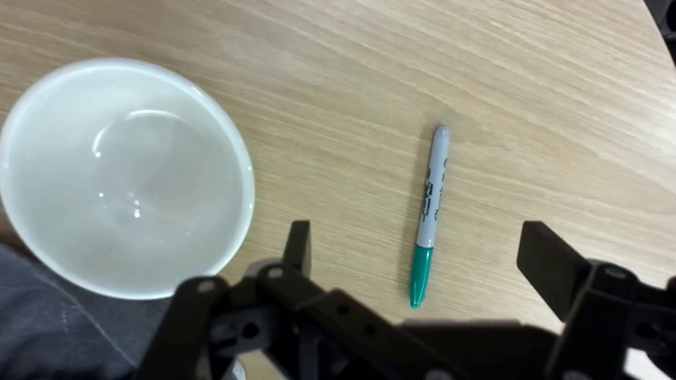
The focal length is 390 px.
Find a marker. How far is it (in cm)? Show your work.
Location: (430, 195)
Opposite edges: (414, 308), (443, 125)
Size in pixels = √((443 − 414)² + (308 − 125)²) = 185 px
Actual size ≈ 13.3 cm
Depth = focal length × actual size / size in pixels = 390 × 13.3 / 185 = 28.0 cm
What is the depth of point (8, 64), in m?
0.24
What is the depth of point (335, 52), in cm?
24.3
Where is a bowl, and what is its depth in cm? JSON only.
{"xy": [127, 179], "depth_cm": 24.2}
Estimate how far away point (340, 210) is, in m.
0.27
